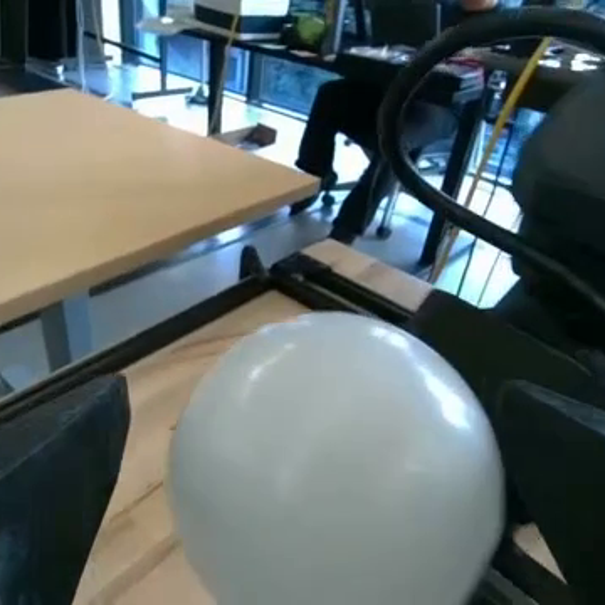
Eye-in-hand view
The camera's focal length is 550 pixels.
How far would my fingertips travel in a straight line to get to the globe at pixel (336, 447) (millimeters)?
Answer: 19 mm
